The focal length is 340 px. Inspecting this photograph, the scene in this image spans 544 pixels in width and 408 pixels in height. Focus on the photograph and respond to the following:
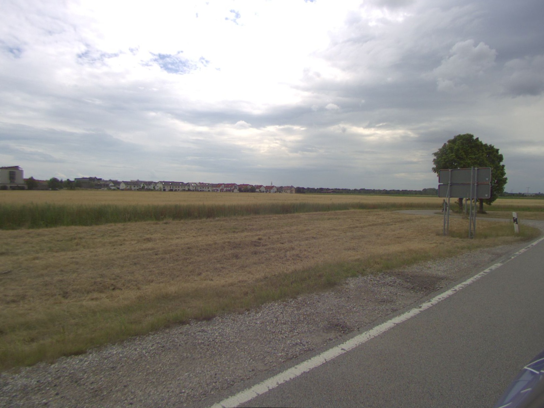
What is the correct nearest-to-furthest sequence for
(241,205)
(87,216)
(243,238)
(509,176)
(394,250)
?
(394,250)
(243,238)
(87,216)
(241,205)
(509,176)

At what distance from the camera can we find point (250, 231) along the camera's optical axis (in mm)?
14936

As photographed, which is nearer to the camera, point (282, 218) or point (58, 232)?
point (58, 232)

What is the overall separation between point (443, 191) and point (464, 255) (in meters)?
7.54

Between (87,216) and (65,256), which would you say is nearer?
(65,256)

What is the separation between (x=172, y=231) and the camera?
13.4m

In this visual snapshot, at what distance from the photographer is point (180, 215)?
67.9ft

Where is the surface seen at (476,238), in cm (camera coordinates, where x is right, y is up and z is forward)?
(810, -130, 1360)

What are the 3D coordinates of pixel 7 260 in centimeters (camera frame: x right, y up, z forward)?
(-604, -125, 756)

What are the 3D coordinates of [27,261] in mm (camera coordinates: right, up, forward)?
(-5602, -1262, 7610)

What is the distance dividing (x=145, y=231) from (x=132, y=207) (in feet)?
17.8

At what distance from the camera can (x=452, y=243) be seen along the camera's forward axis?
11584 millimetres

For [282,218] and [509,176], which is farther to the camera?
[509,176]

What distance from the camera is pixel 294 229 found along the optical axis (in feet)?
49.8

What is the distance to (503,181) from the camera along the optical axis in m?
39.1

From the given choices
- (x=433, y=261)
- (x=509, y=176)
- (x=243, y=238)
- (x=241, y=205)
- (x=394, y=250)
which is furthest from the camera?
(x=509, y=176)

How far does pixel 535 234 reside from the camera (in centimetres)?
1404

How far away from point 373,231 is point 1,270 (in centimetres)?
1374

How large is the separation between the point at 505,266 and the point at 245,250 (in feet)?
20.2

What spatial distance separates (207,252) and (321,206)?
81.1ft

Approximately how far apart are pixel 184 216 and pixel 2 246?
11654 millimetres

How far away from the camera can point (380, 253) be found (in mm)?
9308

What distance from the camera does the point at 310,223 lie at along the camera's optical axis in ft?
60.7
